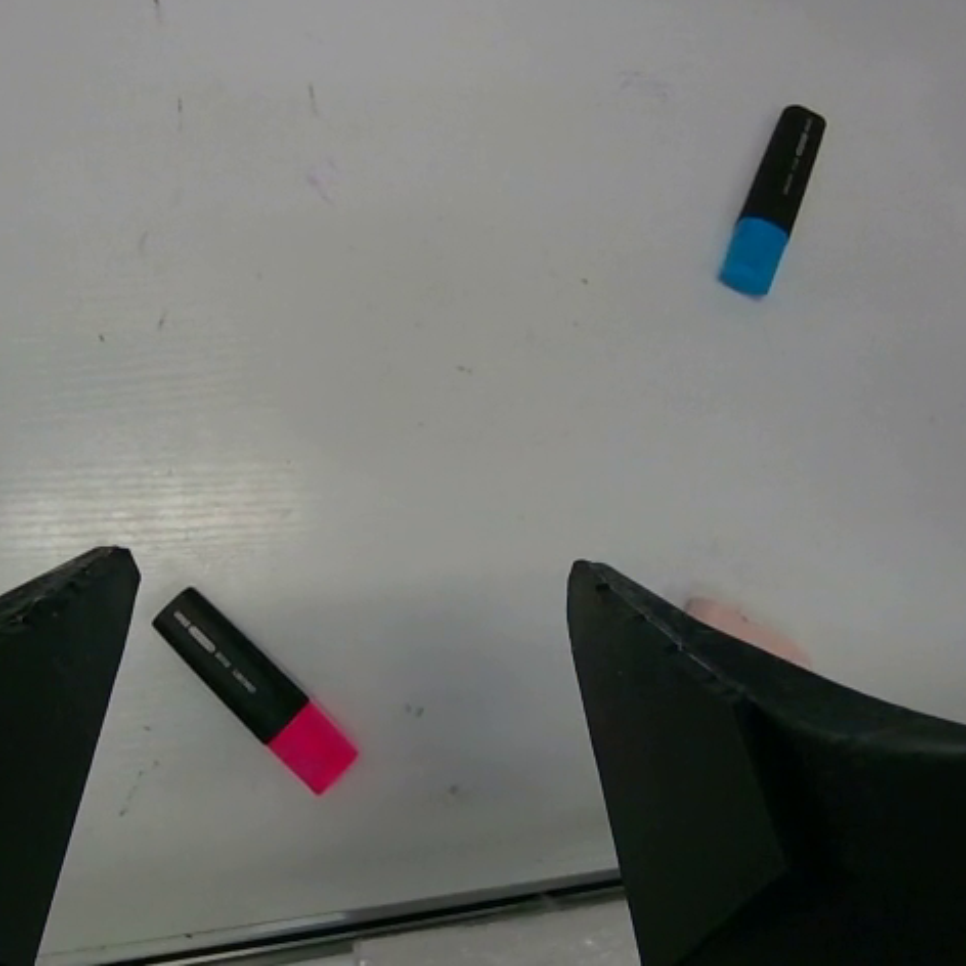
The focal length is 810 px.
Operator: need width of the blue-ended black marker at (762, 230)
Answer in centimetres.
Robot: Maybe 2.5 centimetres.
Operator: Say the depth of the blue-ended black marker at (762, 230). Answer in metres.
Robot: It's 0.397 metres away.
